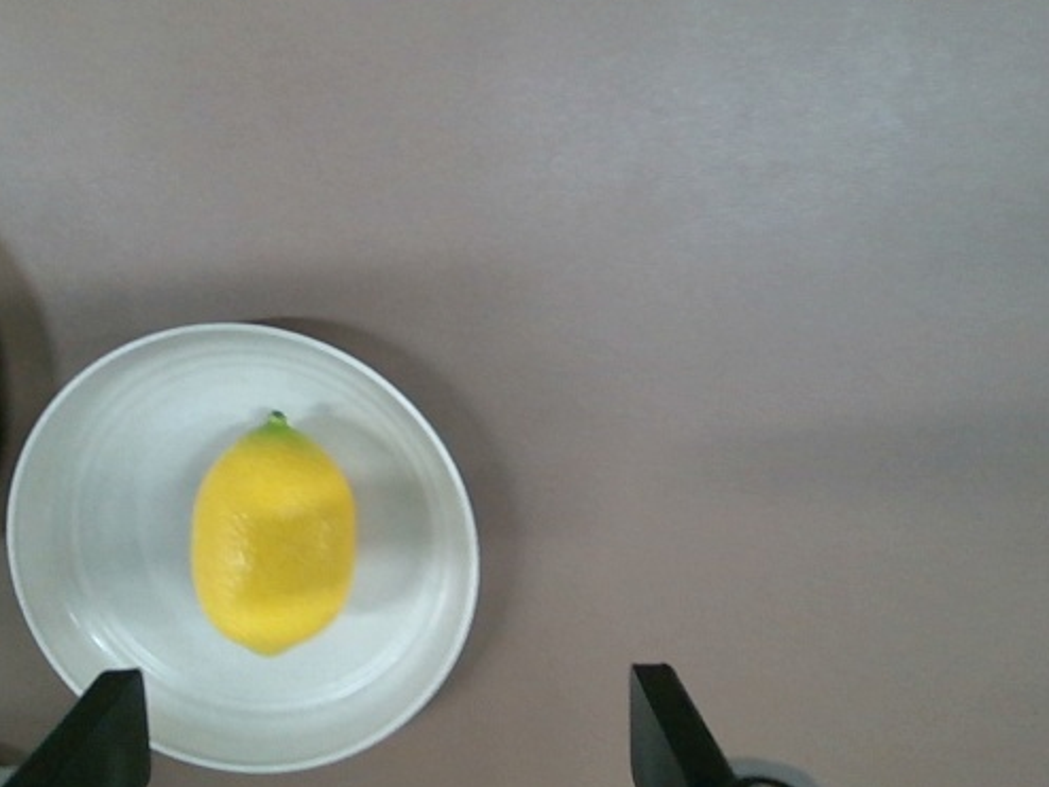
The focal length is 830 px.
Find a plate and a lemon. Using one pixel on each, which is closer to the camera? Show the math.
Plate: at (115, 459), depth ≈ 35.5 cm
Lemon: at (272, 535), depth ≈ 29.6 cm
Comparison: 29.6 < 35.5
Closer to the camera: lemon
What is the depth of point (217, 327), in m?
0.33
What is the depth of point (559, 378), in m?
0.35
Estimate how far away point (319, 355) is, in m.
0.33
